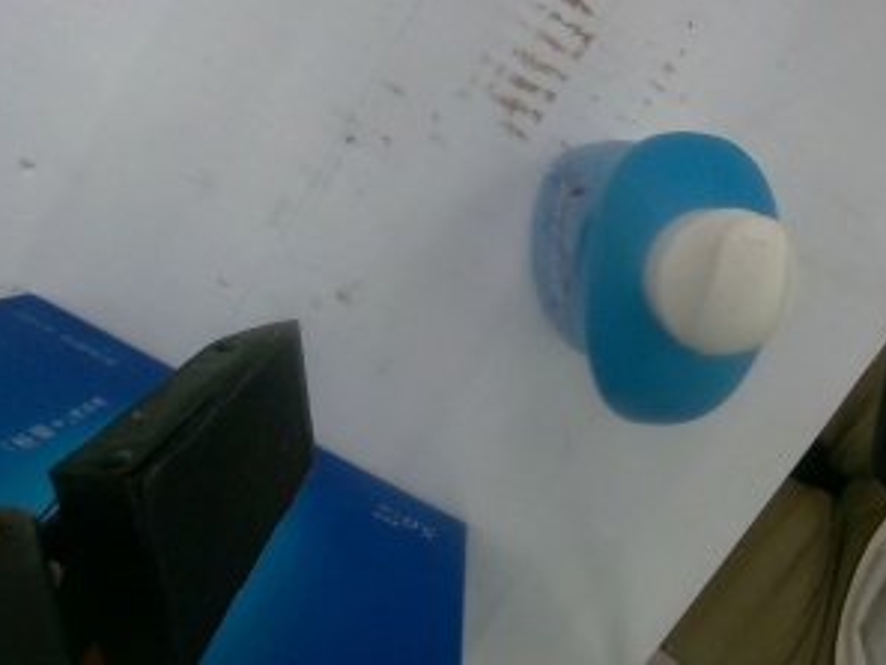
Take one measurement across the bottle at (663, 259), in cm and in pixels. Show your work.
Real span: about 8.1 cm
Endpoints: (652, 138), (679, 417)
Span in the image = sqrt((679 - 652)^2 + (417 - 138)^2) = 280 px
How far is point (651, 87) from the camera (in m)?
0.330
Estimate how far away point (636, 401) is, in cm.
19.0
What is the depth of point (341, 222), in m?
0.324
